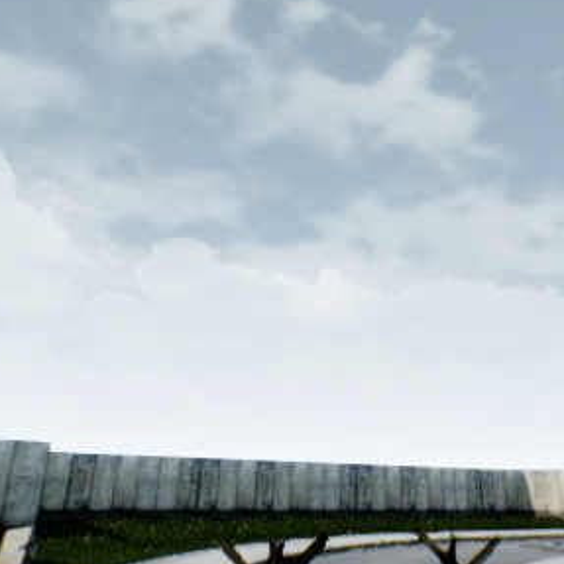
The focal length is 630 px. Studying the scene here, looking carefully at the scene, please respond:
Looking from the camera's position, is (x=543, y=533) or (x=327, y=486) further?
(x=327, y=486)

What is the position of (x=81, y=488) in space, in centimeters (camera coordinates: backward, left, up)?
(-3760, 1066, -1115)

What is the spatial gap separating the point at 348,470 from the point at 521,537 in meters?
14.1

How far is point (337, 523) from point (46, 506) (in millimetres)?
15542

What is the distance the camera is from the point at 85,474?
37.8 meters

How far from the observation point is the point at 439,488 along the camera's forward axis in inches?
1848

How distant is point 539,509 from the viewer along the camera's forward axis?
48581 millimetres

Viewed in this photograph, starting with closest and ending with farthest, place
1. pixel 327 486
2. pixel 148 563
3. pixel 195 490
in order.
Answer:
pixel 148 563 → pixel 195 490 → pixel 327 486

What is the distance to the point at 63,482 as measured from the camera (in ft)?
122

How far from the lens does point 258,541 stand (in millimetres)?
27765

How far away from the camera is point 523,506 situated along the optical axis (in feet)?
163

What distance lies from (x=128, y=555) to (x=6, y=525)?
600 centimetres

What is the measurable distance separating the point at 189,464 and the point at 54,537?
16.2m

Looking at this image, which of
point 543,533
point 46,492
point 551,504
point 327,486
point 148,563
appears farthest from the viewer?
point 551,504

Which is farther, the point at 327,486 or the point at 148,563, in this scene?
the point at 327,486

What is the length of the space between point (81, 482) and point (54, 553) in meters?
16.4

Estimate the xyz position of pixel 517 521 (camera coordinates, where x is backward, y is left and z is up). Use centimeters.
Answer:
(-4203, -1578, -1566)

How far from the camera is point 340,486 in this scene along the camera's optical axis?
43.8 m

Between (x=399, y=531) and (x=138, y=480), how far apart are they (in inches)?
598

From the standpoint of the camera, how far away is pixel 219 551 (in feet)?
76.1

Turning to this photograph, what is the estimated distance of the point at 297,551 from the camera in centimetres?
2349

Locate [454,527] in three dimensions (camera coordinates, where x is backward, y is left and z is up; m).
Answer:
(-37.56, -10.31, -14.15)
